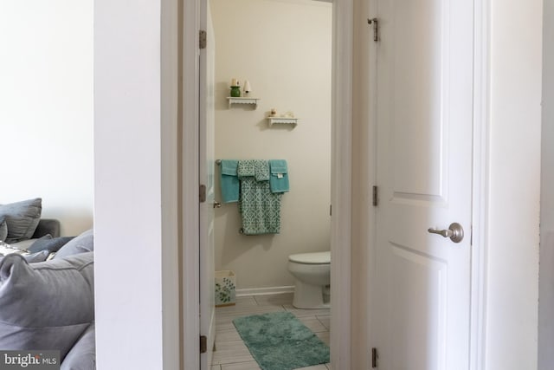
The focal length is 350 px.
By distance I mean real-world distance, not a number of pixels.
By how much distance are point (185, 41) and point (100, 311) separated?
121 centimetres

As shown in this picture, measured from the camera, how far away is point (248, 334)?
2422mm

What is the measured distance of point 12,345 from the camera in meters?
0.85

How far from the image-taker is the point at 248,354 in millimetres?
2150

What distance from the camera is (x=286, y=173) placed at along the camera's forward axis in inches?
128

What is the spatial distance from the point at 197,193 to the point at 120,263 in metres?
0.86

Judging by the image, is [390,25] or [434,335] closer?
[434,335]

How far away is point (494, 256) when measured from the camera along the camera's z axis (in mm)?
1059

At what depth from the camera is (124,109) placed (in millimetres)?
771

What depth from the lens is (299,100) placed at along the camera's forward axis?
11.0 feet

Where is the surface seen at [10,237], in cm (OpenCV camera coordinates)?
(-184, 37, 242)

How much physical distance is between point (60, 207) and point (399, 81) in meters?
2.66

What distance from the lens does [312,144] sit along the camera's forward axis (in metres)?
3.39

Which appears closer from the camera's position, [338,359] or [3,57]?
[338,359]

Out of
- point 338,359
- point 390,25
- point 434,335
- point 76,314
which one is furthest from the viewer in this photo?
point 338,359

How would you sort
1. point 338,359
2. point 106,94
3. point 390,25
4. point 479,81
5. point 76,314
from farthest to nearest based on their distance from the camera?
point 338,359, point 390,25, point 479,81, point 76,314, point 106,94

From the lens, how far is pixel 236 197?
3.17 metres

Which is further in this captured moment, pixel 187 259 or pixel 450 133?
pixel 187 259

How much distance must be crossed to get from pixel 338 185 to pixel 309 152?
1.58m

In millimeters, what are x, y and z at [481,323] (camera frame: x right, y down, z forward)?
(640, 433, 1095)

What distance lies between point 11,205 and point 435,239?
109 inches

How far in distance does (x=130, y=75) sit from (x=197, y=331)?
1.26 meters

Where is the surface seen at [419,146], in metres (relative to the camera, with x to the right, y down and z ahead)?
(0.56, -0.15, 1.37)
